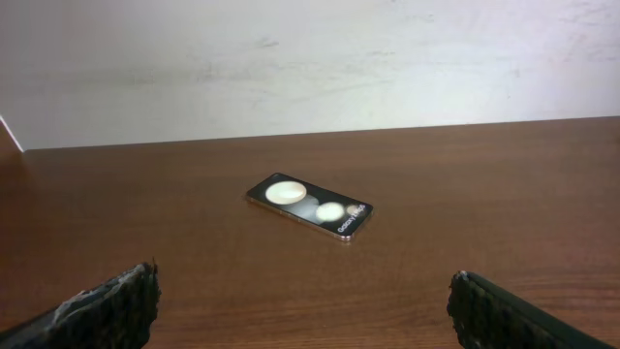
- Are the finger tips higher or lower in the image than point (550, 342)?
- The finger tips are higher in the image.
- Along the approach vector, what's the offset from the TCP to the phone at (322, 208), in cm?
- 27.8 cm more.
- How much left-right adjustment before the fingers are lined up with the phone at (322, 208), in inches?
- It's 0.6 in to the right.
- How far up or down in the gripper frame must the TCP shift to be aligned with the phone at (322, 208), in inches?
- You'd move 5.8 in down.
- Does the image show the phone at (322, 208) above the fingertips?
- Yes.
